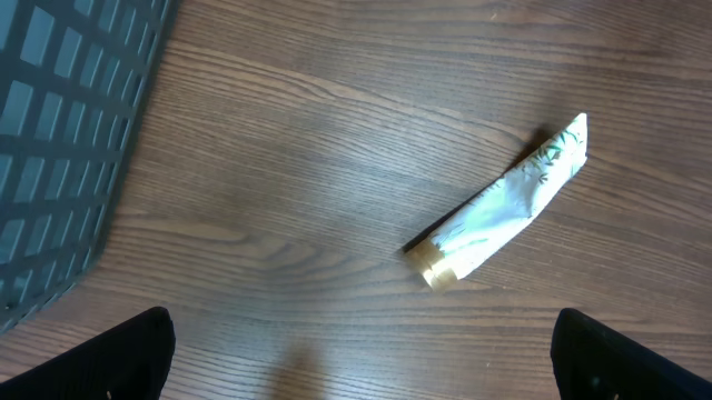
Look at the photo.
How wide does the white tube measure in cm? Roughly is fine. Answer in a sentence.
The real width of the white tube is roughly 5 cm.

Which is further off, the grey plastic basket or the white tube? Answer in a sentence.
As for the grey plastic basket and the white tube, the farther away is the white tube.

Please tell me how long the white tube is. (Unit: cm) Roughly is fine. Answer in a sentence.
Taking its longest dimension, the white tube measures about 20 cm.

